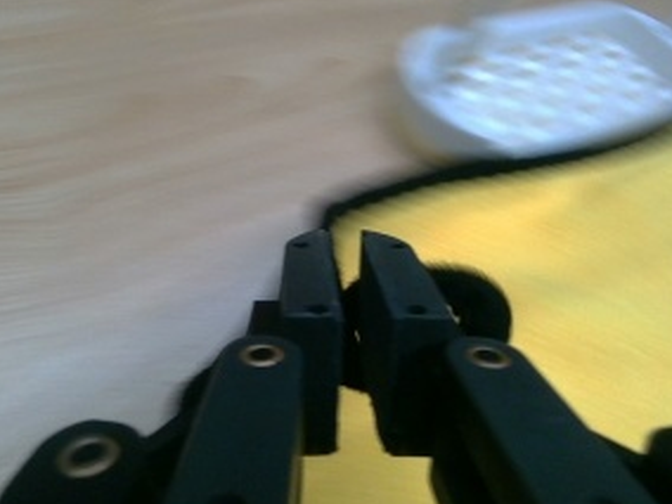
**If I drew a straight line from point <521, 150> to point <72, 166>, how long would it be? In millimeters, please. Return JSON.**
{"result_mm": 174}

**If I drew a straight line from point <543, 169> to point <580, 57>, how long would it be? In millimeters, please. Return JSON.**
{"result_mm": 78}

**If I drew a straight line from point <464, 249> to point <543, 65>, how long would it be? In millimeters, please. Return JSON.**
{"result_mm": 116}

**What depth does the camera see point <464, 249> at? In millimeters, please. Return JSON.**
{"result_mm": 190}

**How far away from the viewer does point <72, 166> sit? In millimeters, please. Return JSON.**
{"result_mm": 173}

